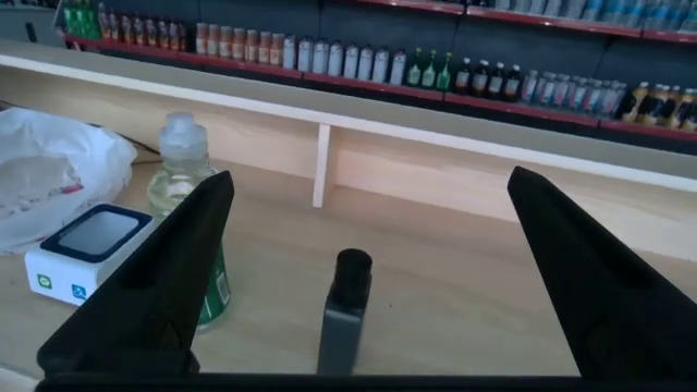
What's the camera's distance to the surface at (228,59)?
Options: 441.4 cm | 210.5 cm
210.5 cm
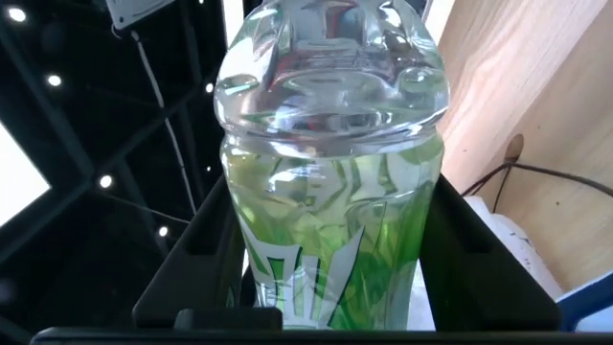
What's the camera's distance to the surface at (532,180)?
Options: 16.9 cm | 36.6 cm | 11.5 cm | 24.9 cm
36.6 cm
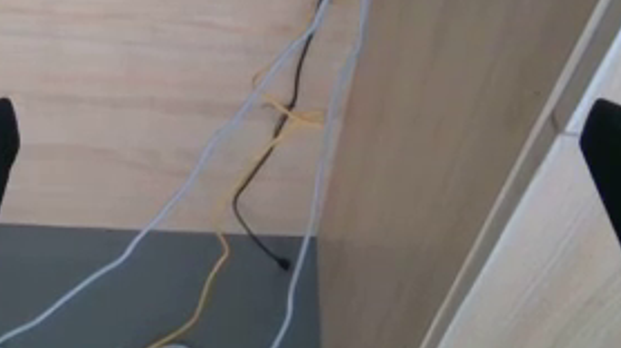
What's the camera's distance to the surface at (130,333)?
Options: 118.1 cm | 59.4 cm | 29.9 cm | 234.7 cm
118.1 cm
